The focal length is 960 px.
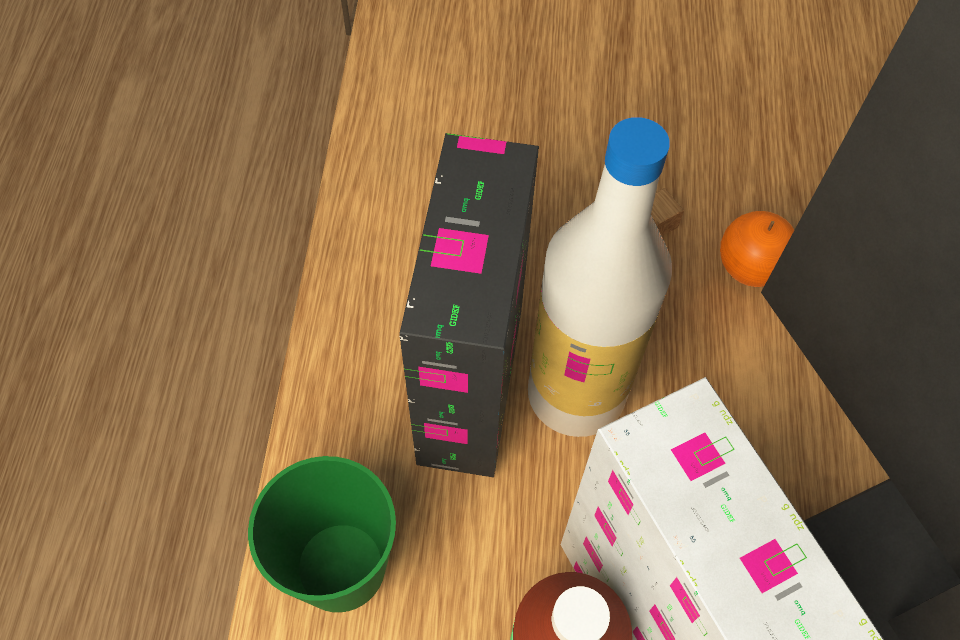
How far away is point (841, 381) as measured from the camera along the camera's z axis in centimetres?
64.4

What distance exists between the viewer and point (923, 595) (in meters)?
0.661

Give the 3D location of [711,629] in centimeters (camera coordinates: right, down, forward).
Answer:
(10.9, 14.6, 45.4)

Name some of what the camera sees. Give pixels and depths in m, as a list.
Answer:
- bottle (602, 290): 0.548 m
- box (467, 302): 0.535 m

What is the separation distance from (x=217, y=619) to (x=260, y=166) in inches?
31.94

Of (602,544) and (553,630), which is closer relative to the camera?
(553,630)

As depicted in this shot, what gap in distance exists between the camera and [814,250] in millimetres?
615

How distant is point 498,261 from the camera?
548mm

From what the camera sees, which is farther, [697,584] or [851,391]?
[851,391]

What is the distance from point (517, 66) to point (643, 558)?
534 mm

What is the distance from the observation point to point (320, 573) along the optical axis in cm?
66.8

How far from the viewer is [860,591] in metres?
0.662

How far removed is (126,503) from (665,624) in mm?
1146

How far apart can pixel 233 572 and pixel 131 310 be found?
0.494 m

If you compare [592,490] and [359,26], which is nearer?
[592,490]

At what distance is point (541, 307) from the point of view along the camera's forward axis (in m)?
0.613

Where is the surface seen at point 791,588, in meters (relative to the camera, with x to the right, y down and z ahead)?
(0.147, 0.126, 0.453)

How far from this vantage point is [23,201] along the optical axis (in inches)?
68.01
